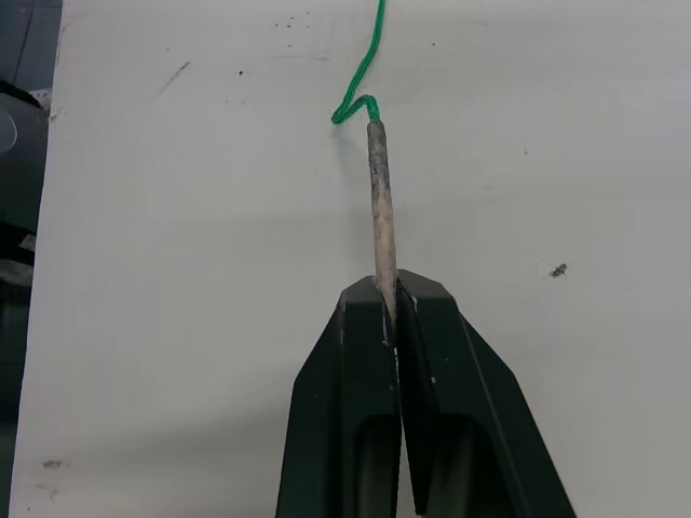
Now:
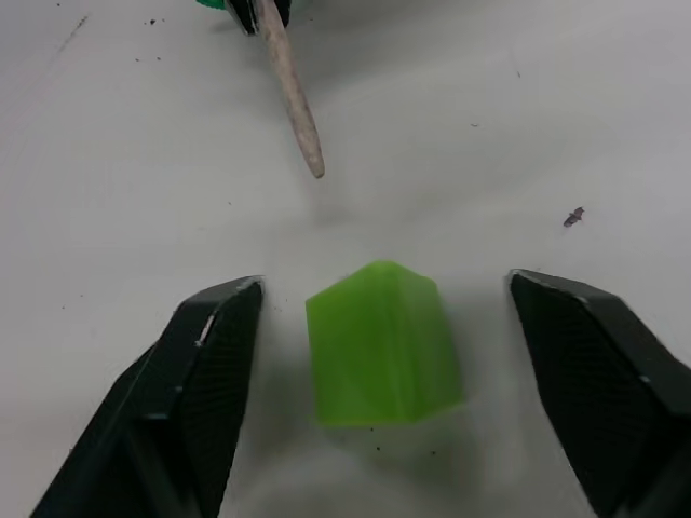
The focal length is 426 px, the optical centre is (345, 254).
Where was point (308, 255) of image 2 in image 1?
[350, 274]
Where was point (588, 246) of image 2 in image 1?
[568, 295]
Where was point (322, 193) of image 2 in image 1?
[365, 227]
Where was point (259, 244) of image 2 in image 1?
[312, 261]
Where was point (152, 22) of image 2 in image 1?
[241, 72]
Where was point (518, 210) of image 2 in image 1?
[516, 260]
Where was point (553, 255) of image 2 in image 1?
[540, 298]
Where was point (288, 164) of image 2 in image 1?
[341, 201]
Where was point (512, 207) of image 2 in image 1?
[512, 257]
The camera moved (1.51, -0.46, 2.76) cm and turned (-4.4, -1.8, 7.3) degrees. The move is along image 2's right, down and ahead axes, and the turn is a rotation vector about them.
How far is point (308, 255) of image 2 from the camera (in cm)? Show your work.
In image 1: (350, 274)
Lens distortion: small
Corrected for the turn = (350, 274) rotated by (4.4, 1.8, -7.3) degrees = (364, 240)
Disparity in x = 364 − 308 = 56 px
Pixels from centre = 364 − 345 = 19 px
Depth = (focal length × move right − pixels from centre × move ahead) / disparity = (426 × 1.51 − 19 × 2.76) / 56 = (643.26 − 52.44) / 56 = 590.82 / 56 = 10.6 cm
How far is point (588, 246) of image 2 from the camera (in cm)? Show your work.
In image 1: (568, 295)
Lens distortion: small
Corrected for the turn = (568, 295) rotated by (4.4, 1.8, -7.3) degrees = (586, 233)
Disparity in y = 233 − 246 = -13 px
Pixels from centre = 233 − 254 = -21 px
Depth = (focal length × move down − pixels from centre × move ahead) / disparity = (426 × (-0.46) − (-21) × 2.76) / (-13) = (-195.96 − (-57.96)) / (-13) = -138 / (-13) = 10.6 cm
